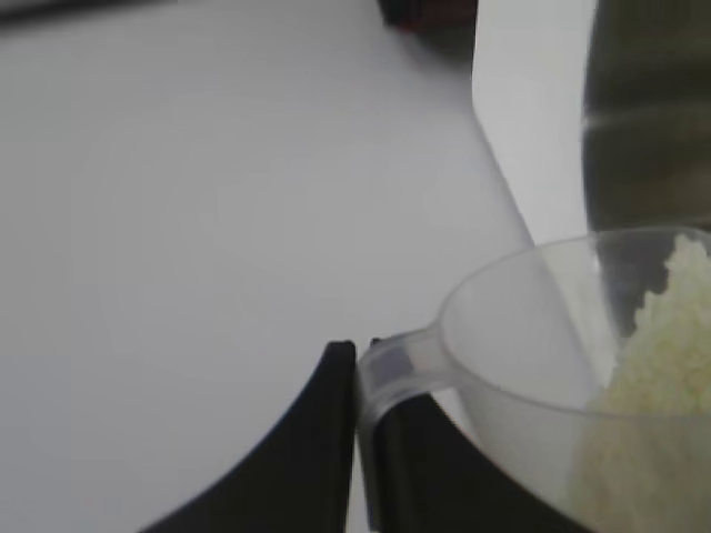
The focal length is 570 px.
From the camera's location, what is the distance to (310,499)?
0.067 metres

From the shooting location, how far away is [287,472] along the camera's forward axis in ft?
0.241

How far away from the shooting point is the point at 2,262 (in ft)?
1.632

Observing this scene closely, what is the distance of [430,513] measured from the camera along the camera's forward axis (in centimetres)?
6.4

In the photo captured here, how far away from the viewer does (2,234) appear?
1.677ft

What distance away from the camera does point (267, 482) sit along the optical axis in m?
0.071

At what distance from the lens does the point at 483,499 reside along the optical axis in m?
0.067

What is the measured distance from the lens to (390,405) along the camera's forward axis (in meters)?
0.093

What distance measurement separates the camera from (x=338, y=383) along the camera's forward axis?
100mm

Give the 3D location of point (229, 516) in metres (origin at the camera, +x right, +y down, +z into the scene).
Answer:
(-0.014, 0.029, 0.063)

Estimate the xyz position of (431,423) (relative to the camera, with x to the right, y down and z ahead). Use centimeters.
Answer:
(1.1, 2.6, 8.8)
